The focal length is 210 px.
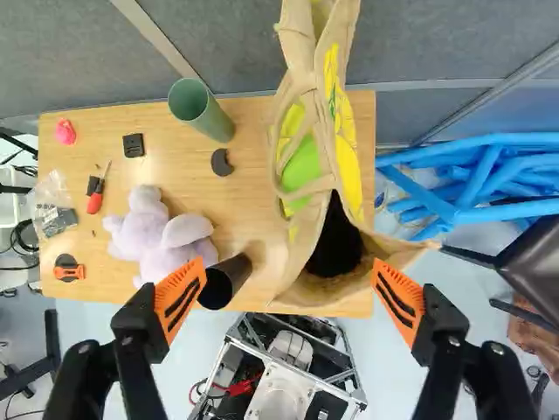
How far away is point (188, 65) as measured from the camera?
0.506 meters

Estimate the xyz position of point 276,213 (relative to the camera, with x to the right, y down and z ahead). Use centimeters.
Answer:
(-2.5, -1.0, 53.5)

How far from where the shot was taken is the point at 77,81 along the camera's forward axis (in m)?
0.558

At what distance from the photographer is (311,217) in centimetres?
27.9

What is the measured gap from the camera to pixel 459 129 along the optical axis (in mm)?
892

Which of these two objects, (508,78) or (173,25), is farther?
(508,78)

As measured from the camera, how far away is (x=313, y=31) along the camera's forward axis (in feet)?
1.045

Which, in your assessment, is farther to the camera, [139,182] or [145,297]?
[139,182]

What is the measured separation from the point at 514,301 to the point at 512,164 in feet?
2.728

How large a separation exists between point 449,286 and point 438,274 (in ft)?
0.310

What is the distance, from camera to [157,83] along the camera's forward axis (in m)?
0.583

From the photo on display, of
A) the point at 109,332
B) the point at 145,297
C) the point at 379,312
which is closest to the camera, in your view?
the point at 145,297

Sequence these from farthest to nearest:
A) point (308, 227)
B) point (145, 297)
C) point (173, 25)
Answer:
point (173, 25) > point (308, 227) > point (145, 297)

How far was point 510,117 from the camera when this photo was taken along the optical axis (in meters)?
0.767

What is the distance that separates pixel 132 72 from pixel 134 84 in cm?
5.8

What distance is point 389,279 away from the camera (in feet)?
0.490

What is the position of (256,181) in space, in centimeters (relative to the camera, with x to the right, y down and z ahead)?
(-8.4, -10.2, 58.7)

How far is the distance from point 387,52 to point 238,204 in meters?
0.519

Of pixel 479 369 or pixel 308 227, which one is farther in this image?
pixel 308 227

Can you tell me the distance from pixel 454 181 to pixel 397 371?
1.177 m

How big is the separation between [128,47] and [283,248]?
23.30 inches

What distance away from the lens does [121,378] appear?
0.087 metres

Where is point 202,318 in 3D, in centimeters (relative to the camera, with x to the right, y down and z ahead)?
(-55.4, 67.0, 136.8)
